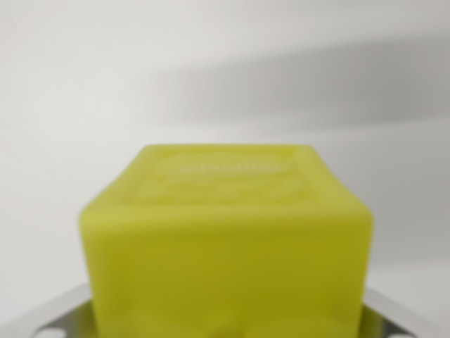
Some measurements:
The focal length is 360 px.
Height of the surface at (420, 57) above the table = 0 centimeters
